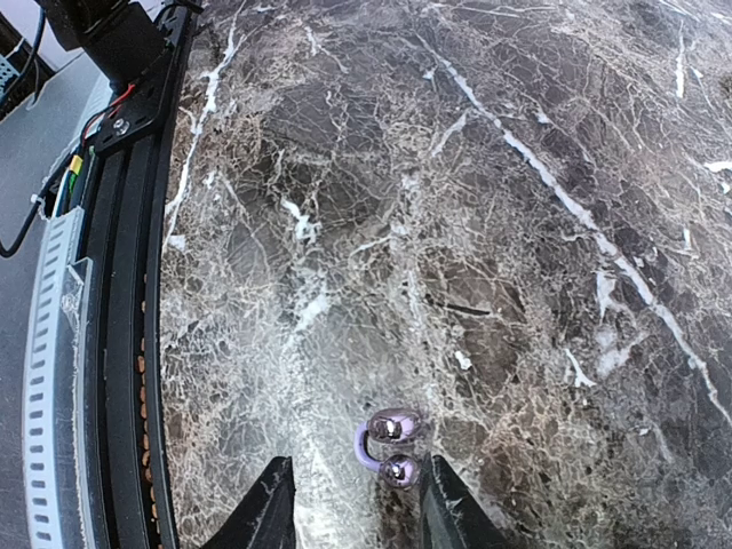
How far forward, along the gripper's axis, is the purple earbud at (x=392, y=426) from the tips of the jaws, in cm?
about 3.6 centimetres

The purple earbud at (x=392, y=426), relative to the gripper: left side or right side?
right

